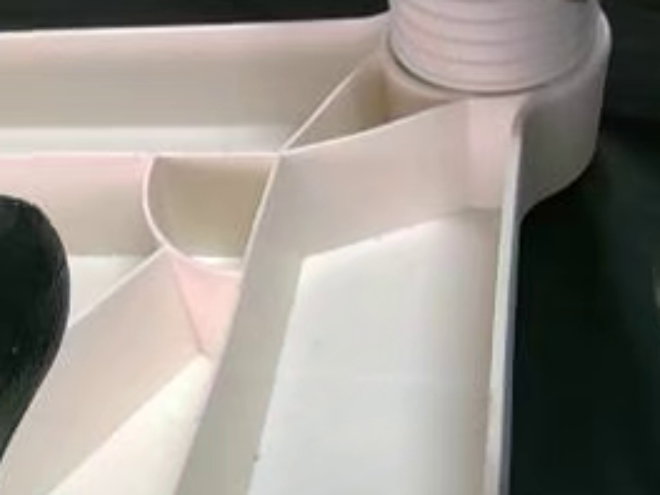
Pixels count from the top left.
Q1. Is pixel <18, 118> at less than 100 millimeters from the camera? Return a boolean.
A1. false

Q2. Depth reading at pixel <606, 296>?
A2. 232 millimeters

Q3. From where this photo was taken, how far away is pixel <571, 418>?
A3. 213 millimeters

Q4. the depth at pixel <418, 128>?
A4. 224 millimeters

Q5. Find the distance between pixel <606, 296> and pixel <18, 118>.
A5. 164 millimeters

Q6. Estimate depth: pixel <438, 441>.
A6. 199 millimeters

